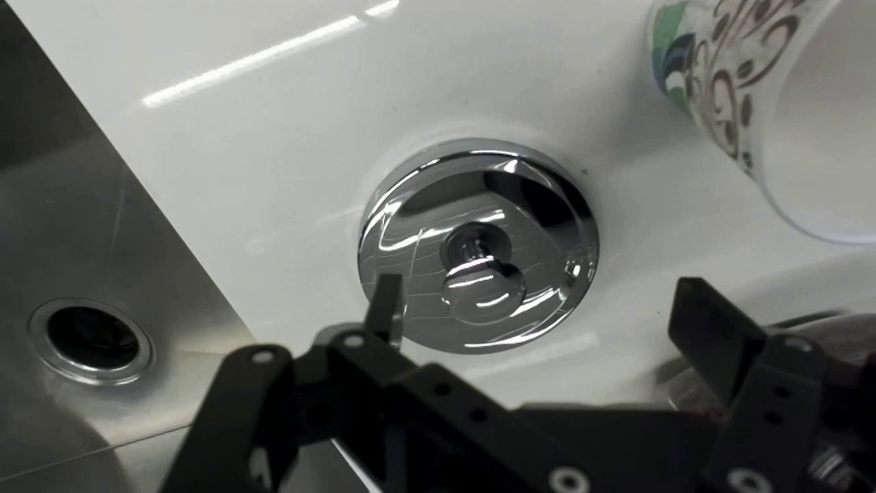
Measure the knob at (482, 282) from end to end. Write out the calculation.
True size ≈ 4.3 cm
Edge pixels: (453, 317), (501, 261)
Apparent size = sqrt((501 - 453)^2 + (317 - 261)^2) = 74 px
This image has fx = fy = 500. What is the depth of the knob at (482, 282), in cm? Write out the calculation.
Distance from the camera = focal length * true size / apparent size = 500 * 4.3 / 74 = 29.1 cm
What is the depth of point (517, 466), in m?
0.071
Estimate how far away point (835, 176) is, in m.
0.151
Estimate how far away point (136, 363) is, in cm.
53.7
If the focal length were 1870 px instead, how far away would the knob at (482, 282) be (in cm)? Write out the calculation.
Distance from the camera = focal length * true size / apparent size = 1870 * 4.3 / 74 = 108.7 cm
